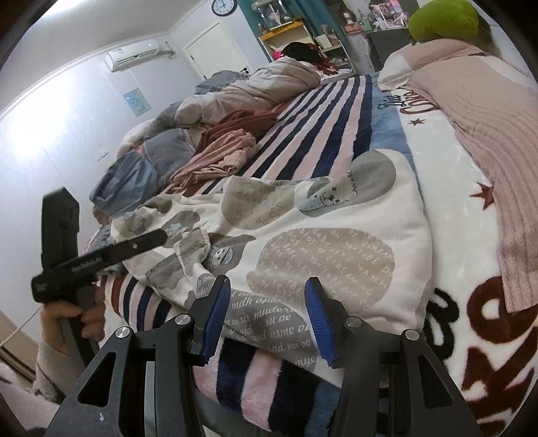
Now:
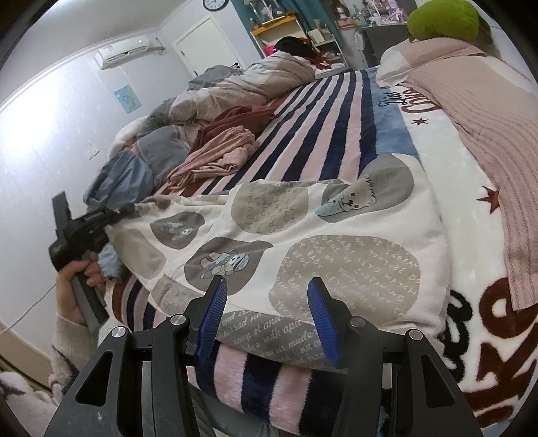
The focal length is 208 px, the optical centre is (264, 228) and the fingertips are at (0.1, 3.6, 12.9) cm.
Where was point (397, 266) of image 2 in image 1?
[370, 255]
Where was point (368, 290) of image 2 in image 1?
[338, 284]
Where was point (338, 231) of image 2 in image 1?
[316, 224]
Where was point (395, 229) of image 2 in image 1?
[372, 221]
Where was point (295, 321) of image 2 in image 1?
[266, 308]
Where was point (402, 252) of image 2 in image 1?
[379, 244]
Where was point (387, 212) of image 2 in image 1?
[366, 206]
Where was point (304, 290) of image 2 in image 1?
[278, 280]
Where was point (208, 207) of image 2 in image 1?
[204, 205]
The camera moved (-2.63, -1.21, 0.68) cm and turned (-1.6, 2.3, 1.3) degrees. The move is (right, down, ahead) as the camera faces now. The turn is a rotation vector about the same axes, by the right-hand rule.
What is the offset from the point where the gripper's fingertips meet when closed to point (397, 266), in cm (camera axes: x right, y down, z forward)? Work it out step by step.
Match in image 1: (370, 255)
Lens distortion: too large to triangulate
Depth by eye: about 12.3 cm
Right of the camera: about 9.4 cm
Down from the camera: about 2.6 cm
From the fingertips = (right, down, depth) - fingertips = (9.4, 2.6, 12.3) - (0.1, 3.6, 12.9) = (9.3, -1.0, -0.6) cm
Between the fingers? no
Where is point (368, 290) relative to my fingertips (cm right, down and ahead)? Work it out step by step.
Match in image 1: (338, 284)
Lens distortion: too large to triangulate
Depth by eye: about 11.9 cm
Right of the camera: about 6.8 cm
Down from the camera: about 4.0 cm
From the fingertips = (right, down, depth) - fingertips = (6.8, 4.0, 11.9) - (0.1, 3.6, 12.9) = (6.7, 0.4, -1.0) cm
Between the fingers? no
